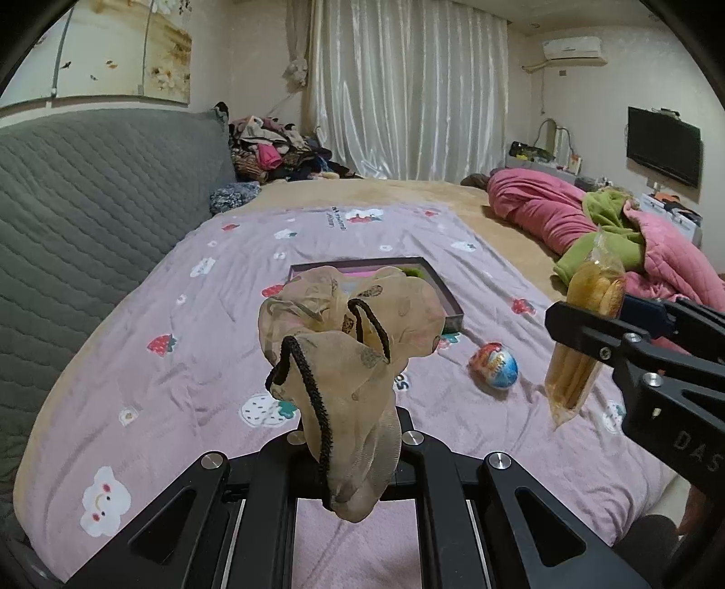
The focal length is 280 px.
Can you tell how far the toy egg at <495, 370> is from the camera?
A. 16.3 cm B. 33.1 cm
B. 33.1 cm
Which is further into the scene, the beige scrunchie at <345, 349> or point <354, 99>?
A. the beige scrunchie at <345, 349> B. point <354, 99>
B. point <354, 99>
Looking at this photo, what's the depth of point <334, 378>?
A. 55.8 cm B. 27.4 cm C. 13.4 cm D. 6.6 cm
D. 6.6 cm
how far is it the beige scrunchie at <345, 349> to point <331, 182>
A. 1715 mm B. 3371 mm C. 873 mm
A. 1715 mm
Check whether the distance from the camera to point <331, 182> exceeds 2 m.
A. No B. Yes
A. No
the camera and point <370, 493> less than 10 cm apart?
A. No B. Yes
B. Yes
